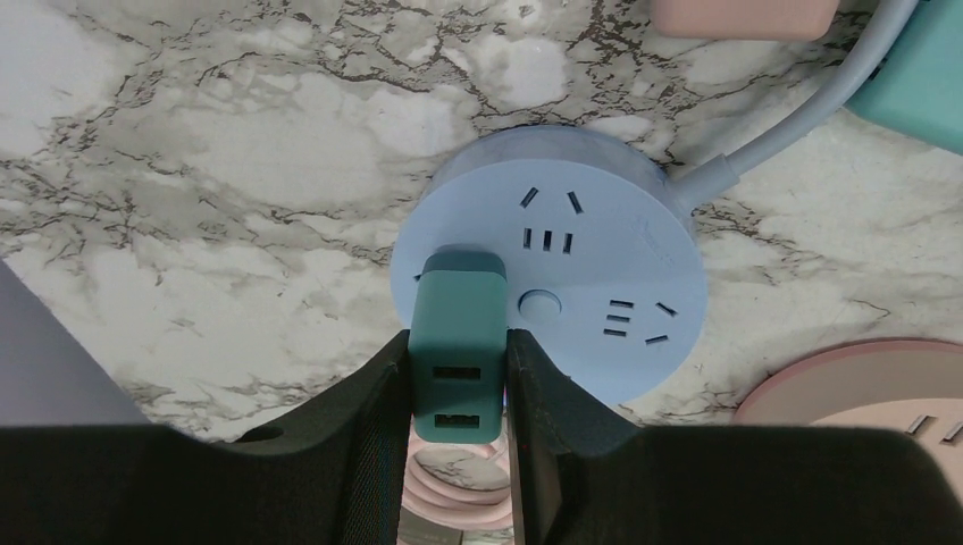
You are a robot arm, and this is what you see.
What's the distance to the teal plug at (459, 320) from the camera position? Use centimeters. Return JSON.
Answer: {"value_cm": 13.2}
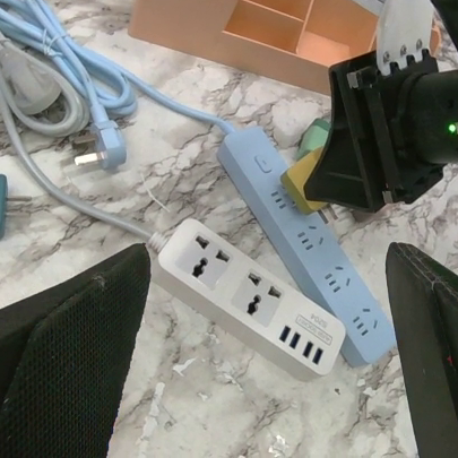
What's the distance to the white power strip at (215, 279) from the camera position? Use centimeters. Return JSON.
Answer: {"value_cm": 36.5}
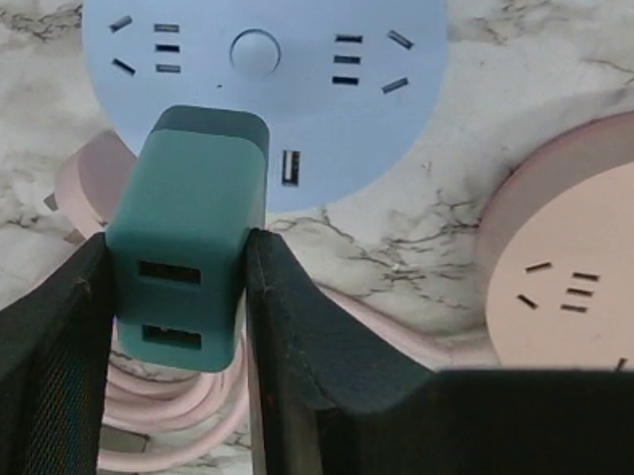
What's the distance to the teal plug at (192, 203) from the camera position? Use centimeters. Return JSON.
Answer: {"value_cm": 13.5}
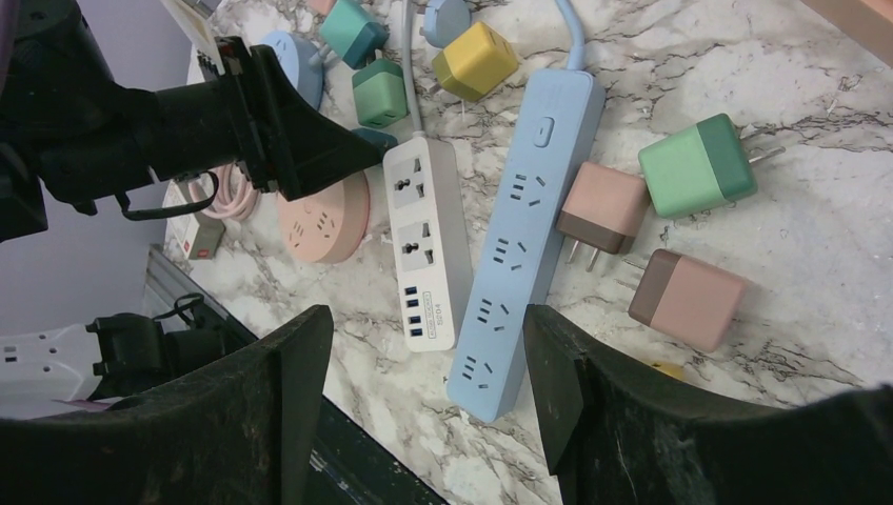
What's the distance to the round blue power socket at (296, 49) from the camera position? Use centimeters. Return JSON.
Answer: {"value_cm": 44.5}
